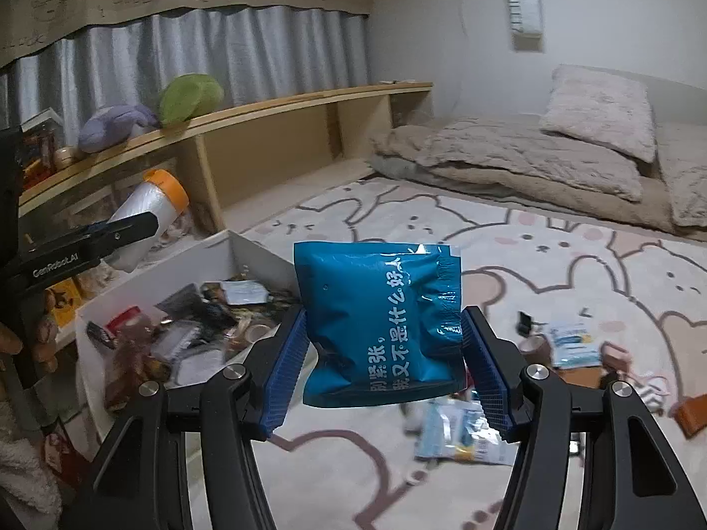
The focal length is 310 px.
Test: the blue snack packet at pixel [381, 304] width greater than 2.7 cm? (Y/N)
Y
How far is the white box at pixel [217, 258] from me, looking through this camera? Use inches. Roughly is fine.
about 18 in
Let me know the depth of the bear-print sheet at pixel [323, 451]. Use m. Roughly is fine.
about 0.26 m
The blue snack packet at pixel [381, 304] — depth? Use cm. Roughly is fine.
about 10 cm
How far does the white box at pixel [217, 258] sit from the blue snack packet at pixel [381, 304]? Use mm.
about 461 mm
